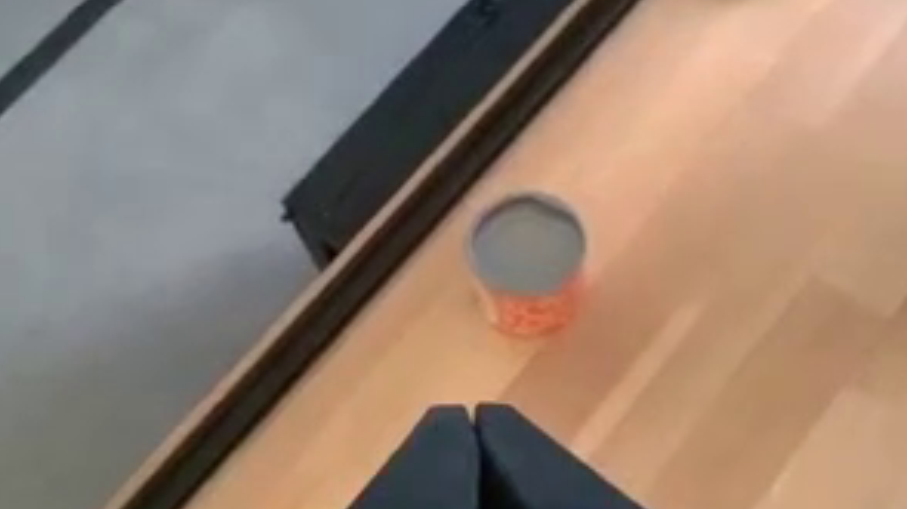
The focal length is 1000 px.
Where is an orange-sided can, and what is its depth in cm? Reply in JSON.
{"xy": [525, 239], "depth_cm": 54.9}
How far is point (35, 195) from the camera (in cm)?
180.1
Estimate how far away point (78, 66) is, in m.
1.932
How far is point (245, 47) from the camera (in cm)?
186.7
